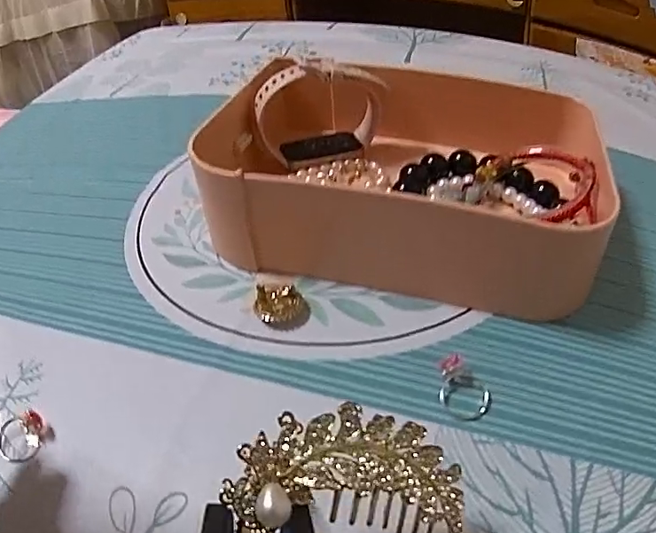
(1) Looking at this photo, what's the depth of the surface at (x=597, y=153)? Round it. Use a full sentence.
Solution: The surface at (x=597, y=153) lies at roughly 22 centimeters from the camera.
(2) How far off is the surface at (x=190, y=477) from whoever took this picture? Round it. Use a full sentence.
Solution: The distance from the camera to the surface at (x=190, y=477) is 16 centimeters.
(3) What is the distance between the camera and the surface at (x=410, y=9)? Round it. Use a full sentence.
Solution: From where the picture was taken, the surface at (x=410, y=9) is about 103 centimeters away.
